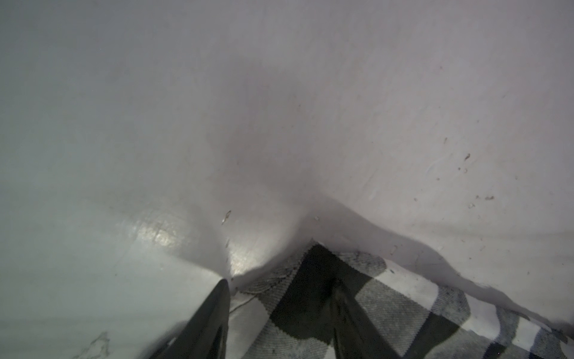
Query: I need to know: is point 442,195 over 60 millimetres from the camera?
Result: Yes
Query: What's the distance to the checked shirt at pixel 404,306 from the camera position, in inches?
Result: Somewhere near 5 inches.
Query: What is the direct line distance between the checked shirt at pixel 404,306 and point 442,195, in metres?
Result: Approximately 0.06 metres.
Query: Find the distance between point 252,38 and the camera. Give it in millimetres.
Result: I'd estimate 73 millimetres.
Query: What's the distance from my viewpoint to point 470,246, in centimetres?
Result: 13 centimetres.
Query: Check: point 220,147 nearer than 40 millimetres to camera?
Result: No
